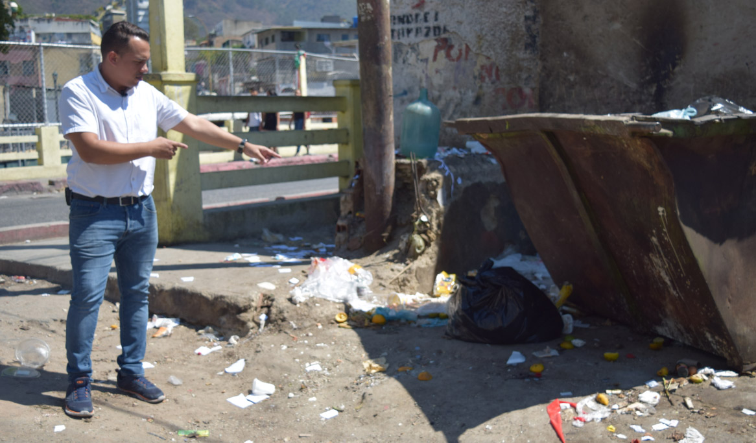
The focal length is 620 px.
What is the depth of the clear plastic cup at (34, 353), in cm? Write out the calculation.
Opposite edges: (15, 353), (49, 353)
Real span ≈ 19.5 cm
Apparent span = 49 − 15 = 34 px
Depth = focal length × real span ÷ apparent span = 620 × 19.5 ÷ 34 = 355.6 cm
